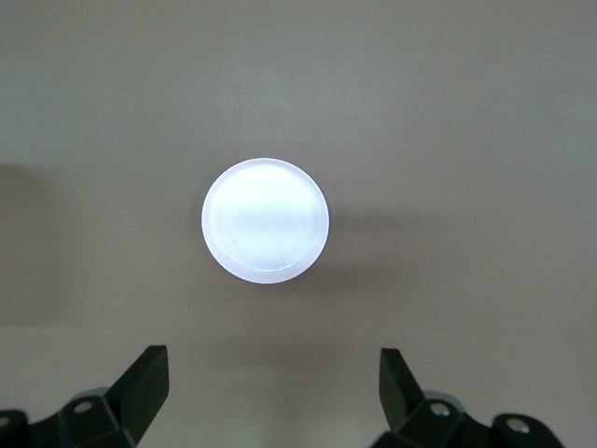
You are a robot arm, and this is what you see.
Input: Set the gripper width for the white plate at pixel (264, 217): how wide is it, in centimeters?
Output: About 18.4 cm across.
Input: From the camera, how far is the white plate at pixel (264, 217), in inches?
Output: 21.1 in or so.
